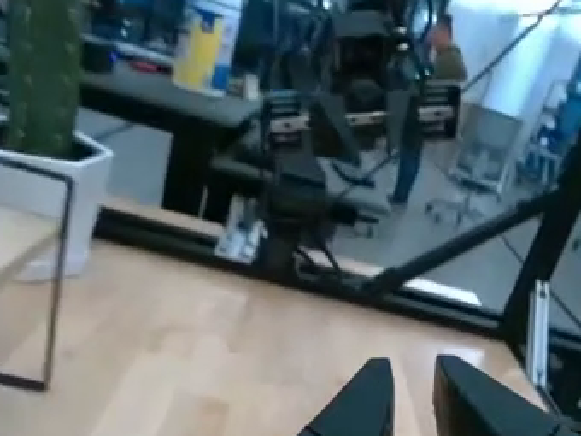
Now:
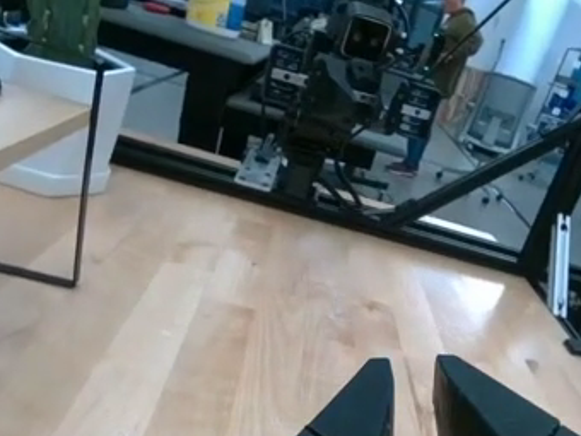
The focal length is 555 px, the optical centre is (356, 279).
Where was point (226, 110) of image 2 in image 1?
[209, 171]
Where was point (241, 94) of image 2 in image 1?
[225, 156]
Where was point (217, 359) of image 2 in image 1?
out of view
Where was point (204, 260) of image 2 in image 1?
[179, 347]
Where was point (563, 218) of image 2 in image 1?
[541, 284]
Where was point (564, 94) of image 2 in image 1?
[552, 126]
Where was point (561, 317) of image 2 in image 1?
[539, 385]
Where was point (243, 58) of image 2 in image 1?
[225, 121]
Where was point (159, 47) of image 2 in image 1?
[144, 110]
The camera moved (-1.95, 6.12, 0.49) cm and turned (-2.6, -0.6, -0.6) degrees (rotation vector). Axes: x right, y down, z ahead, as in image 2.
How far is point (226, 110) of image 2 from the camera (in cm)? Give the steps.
Same point in image 1: (209, 171)
Lens distortion: small
Without the rotation = (209, 171) rotated by (2.6, 0.6, 0.6) degrees = (215, 143)
Shift in y = 143 - 110 = 33 px
Pixels from centre = 143 - 279 = -136 px
Depth = (focal length * move down - pixels from centre * move ahead) / shift = (555 * 6.12 - (-136) * 0.49) / 33 = (3396.6 - (-66.64)) / 33 = 3463.24 / 33 = 104.9 cm
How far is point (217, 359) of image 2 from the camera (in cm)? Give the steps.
Same point in image 1: out of view, so can't triangulate
Estimated depth ~ 41.8 cm
